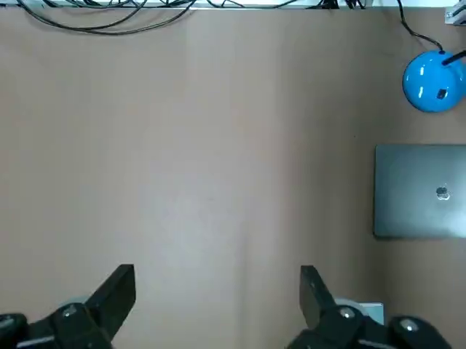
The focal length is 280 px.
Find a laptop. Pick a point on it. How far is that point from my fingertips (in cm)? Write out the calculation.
Where the fingertips would meet: pixel (219, 270), depth ≈ 15.6 cm
Laptop: pixel (419, 190), depth ≈ 65.5 cm
Forward = object depth − fingertip depth = 65.5 − 15.6 = 49.9 cm
Right of the fingertips ≈ 44.2 cm
Down from the fingertips ≈ -2.2 cm
Distance = √(forward² + right² + down²) = √(49.9² + 44.2² + (-2.2)²) = 66.7 cm
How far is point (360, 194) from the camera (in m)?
0.665
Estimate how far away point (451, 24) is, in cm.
65.1
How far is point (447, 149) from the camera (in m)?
0.652
